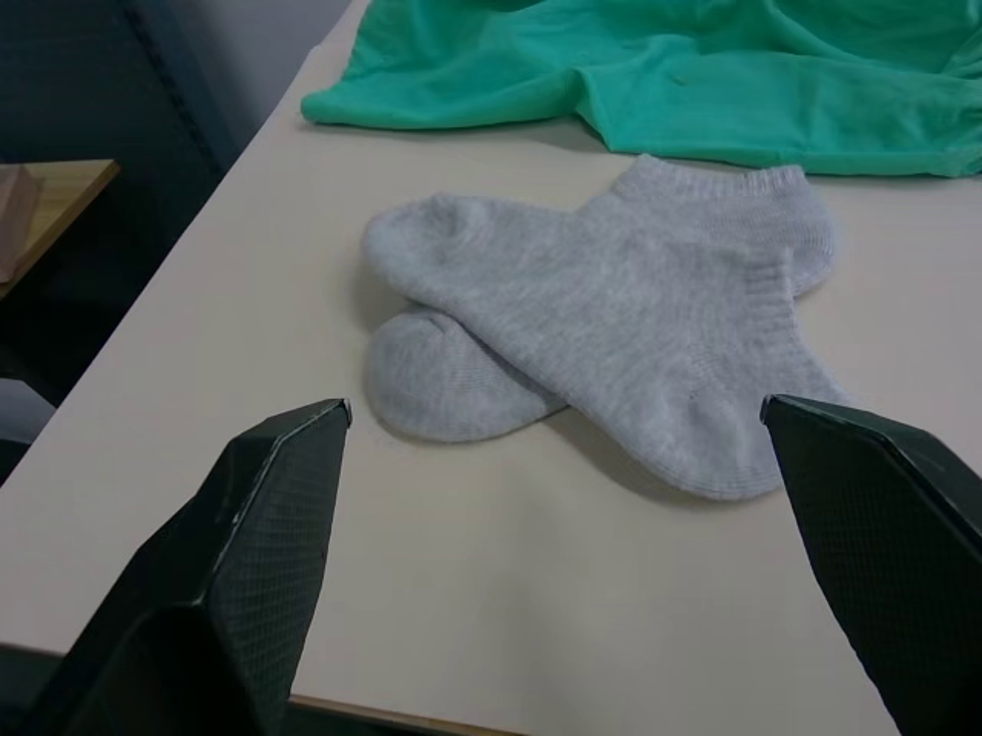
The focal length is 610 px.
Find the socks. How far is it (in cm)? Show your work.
Position in the image: (612, 351)
Edges: (373, 335), (797, 326)
Size in pixels = √((797 - 373)² + (335 - 326)²) = 424 px
Actual size ≈ 14.8 cm
Depth = focal length × actual size / size in pixels = 610 × 14.8 / 424 = 21.3 cm
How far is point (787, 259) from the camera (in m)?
0.225
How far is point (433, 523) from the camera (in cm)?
17.7
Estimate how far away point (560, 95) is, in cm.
33.2
